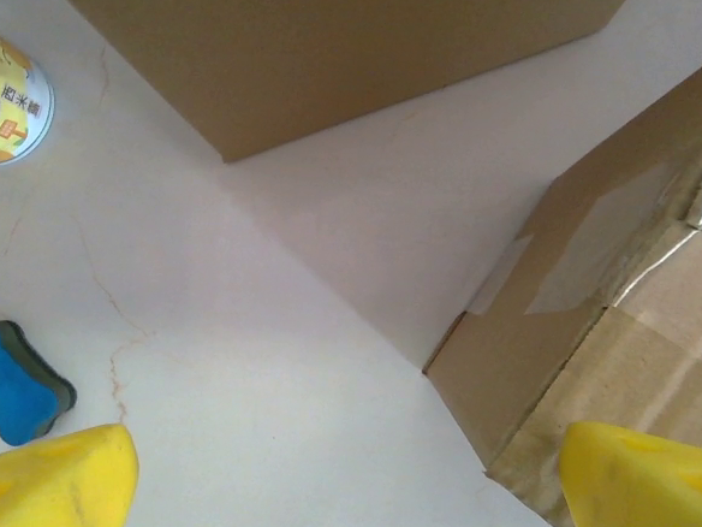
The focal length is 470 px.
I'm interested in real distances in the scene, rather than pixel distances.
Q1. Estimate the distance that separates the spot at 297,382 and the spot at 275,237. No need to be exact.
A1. 83 mm

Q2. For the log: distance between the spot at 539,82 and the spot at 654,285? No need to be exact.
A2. 202 mm

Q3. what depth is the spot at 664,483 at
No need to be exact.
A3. 66 mm

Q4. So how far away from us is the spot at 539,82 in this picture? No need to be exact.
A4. 272 mm

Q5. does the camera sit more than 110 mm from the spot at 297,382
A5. Yes

